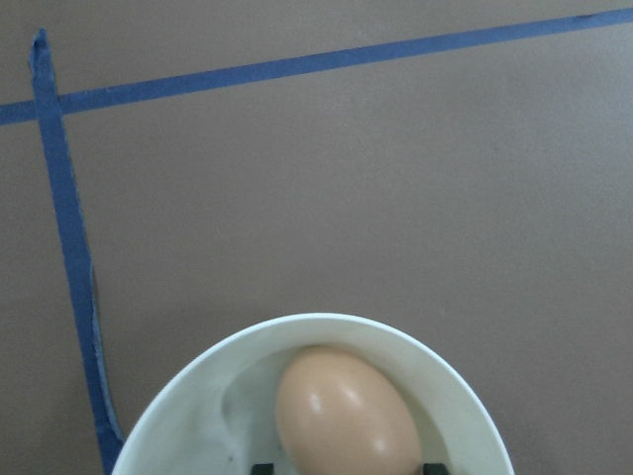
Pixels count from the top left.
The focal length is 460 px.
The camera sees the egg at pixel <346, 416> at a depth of 14.6 centimeters.
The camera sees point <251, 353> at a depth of 16.5 centimeters.
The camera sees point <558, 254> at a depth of 22.2 centimeters.
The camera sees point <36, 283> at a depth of 17.6 centimeters.
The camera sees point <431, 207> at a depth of 21.8 centimeters.
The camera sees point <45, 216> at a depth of 18.5 centimeters.
